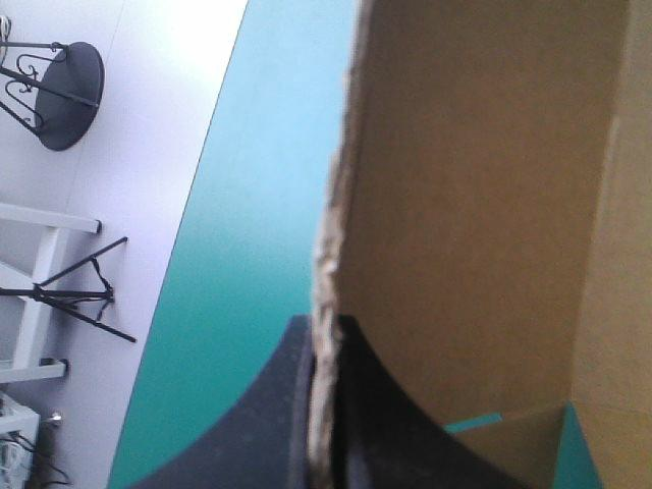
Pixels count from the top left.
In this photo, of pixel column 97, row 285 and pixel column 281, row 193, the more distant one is pixel column 97, row 285.
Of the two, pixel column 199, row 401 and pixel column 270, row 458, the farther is pixel column 199, row 401.
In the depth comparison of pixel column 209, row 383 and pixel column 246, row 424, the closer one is pixel column 246, row 424.
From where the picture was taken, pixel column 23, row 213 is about 1.843 metres away.
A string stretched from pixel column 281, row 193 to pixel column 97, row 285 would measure 1.764 metres.
